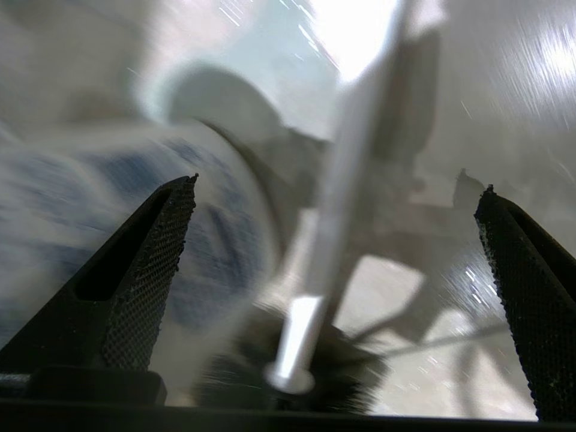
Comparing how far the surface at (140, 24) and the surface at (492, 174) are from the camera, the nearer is the surface at (492, 174).
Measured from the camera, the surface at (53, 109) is 201 mm away.
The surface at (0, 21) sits 194 mm from the camera.
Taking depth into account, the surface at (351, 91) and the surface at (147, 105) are 95 mm apart.
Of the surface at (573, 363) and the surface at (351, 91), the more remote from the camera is the surface at (351, 91).
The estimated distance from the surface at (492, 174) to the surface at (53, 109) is 208 mm.
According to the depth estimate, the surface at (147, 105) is 179 mm from the camera.
